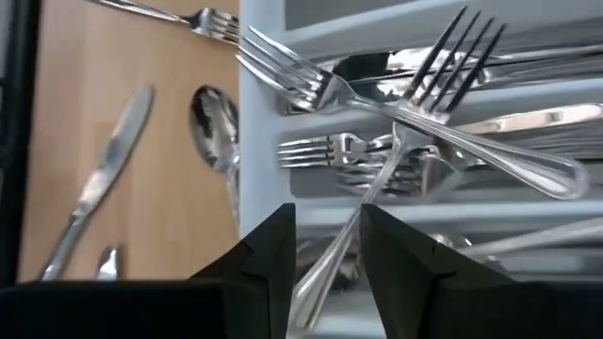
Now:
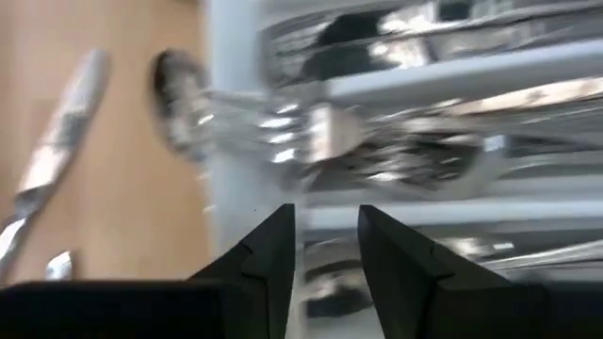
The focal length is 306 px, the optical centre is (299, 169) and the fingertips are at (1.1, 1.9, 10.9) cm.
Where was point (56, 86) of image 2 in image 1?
[112, 112]
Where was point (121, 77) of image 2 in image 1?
[165, 105]
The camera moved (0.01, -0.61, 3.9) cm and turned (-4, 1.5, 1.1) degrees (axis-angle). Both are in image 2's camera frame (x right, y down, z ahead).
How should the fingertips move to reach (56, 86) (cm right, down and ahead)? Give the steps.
Match in image 1: (112, 112)
Lens distortion: small
Without the rotation = (112, 112) rotated by (4, -1.5, -1.1) degrees = (96, 92)
Shift in x = 96 - 56 = 40 px
Pixels from centre = 96 - 299 = -203 px
Depth = (focal length * move right - pixels from centre * move ahead) / shift = (306 * 0.01 - (-203) * 3.9) / 40 = (3.06 - (-791.7)) / 40 = 794.76 / 40 = 19.9 cm
Right of the camera ≈ -16.0 cm
Down from the camera ≈ -5.5 cm
Offset = (right, down, depth) - fingertips = (-16.0, -5.5, 19.9) - (1.1, 1.9, 10.9) = (-17.1, -7.4, 9.0) cm
Would closing now pinch that exact spot? no
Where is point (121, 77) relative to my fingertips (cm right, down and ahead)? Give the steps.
Match in image 1: (165, 105)
Lens distortion: small
Without the rotation = (165, 105) rotated by (4, -1.5, -1.1) degrees = (151, 84)
Shift in x = 151 - 121 = 30 px
Pixels from centre = 151 - 299 = -148 px
Depth = (focal length * move right - pixels from centre * move ahead) / shift = (306 * 0.01 - (-148) * 3.9) / 30 = (3.06 - (-577.2)) / 30 = 580.26 / 30 = 19.3 cm
Right of the camera ≈ -11.4 cm
Down from the camera ≈ -5.9 cm
Offset = (right, down, depth) - fingertips = (-11.4, -5.9, 19.3) - (1.1, 1.9, 10.9) = (-12.5, -7.8, 8.4) cm
Would closing now pinch that exact spot? no
